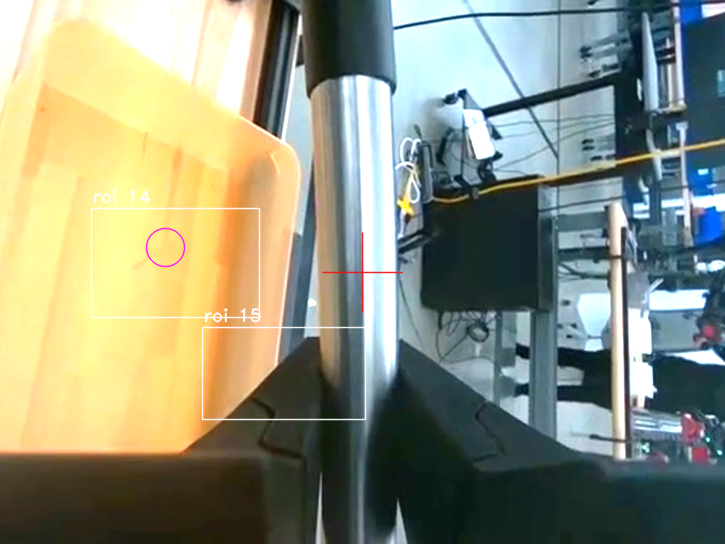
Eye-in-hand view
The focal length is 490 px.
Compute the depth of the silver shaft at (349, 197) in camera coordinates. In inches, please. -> The depth is 3.3 inches.
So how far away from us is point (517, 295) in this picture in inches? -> Approximately 89.1 inches.
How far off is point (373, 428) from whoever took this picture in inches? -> Maybe 3.2 inches.
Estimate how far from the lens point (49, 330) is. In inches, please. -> I'd say 10.7 inches.
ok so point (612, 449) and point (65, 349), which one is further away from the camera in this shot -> Point (612, 449) is further away.
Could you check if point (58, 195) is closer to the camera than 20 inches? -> yes
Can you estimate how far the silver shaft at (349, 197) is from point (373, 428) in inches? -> roughly 1.5 inches
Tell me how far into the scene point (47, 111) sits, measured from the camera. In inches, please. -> It's about 10.9 inches away.
